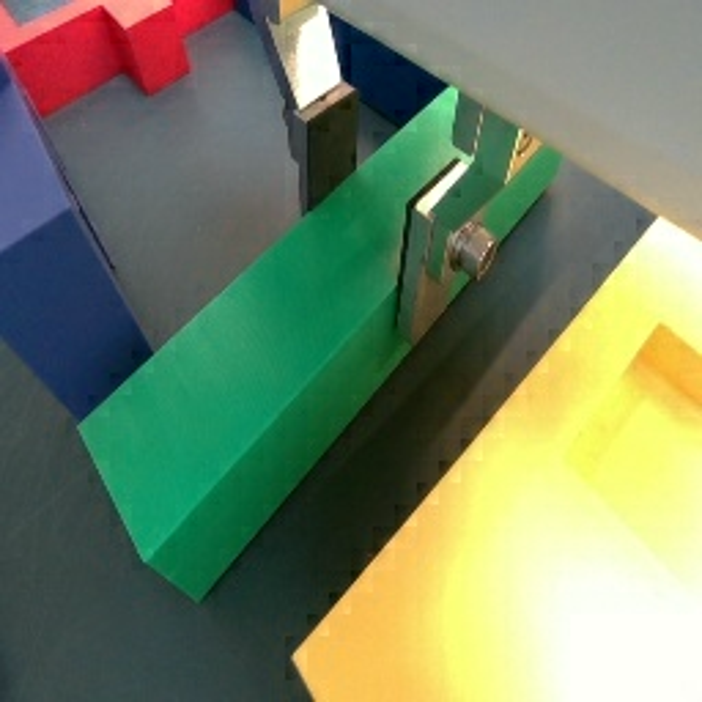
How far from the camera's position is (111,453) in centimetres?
10.5

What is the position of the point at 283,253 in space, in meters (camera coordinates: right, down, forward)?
(-0.018, -0.023, 0.132)

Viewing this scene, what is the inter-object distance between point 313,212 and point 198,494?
2.96 inches

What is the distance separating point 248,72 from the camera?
26.1cm

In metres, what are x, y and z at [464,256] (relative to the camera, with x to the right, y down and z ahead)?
(0.030, -0.018, 0.106)

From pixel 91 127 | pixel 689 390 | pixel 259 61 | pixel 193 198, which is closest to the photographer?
pixel 689 390

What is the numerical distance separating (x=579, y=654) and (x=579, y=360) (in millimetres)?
47

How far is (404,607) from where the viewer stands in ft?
0.251

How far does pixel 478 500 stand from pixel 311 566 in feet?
0.221

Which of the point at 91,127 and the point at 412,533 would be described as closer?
the point at 412,533

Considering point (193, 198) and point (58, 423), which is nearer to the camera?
point (58, 423)

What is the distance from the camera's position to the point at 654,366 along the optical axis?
0.107 metres

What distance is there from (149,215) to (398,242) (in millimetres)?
138

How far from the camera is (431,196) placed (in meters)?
0.109

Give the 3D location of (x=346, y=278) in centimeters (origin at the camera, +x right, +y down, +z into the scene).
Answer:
(0.1, -1.7, 12.8)

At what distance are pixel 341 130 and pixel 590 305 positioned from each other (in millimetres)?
82

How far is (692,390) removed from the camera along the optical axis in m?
0.102

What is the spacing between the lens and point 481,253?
4.14 inches

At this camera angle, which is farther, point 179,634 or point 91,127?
point 91,127

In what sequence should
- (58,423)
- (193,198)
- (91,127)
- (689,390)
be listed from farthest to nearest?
(91,127) → (193,198) → (58,423) → (689,390)

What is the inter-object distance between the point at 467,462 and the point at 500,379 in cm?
7.9

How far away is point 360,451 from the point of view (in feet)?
0.491

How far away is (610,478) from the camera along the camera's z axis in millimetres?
94
